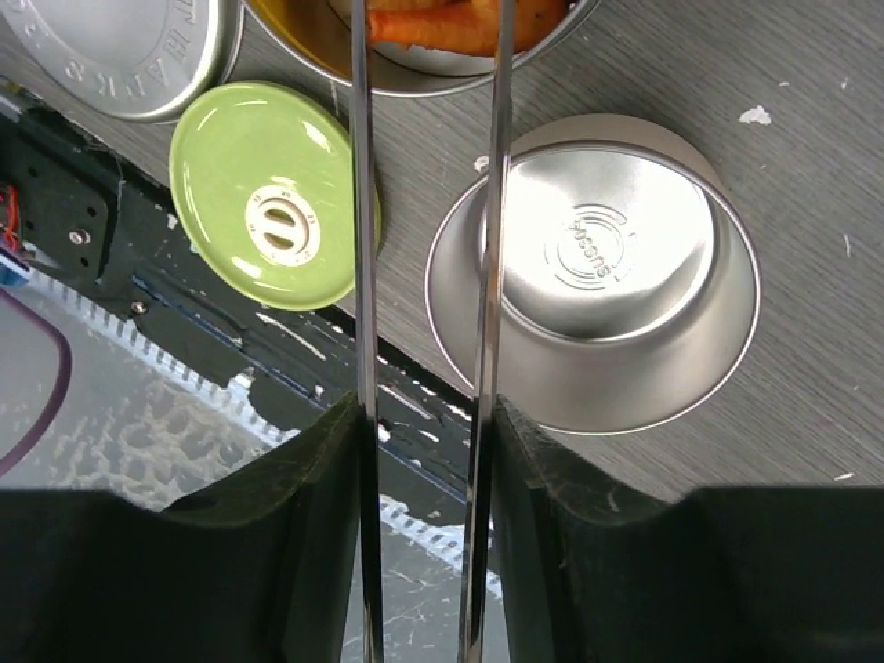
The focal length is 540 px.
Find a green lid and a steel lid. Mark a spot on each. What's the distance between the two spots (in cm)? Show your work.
Green lid: at (258, 158), depth ≈ 26.0 cm
Steel lid: at (136, 58), depth ≈ 24.9 cm
Difference in the image plane ≈ 6.9 cm
Depth difference = 26.0 − 24.9 = 1.1 cm
Straight-line distance = √(difference in the image plane² + depth difference²) = √(6.9² + 1.1²) = 7.0 cm
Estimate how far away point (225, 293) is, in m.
0.326
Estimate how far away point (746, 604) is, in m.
0.032
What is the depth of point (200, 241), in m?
0.291
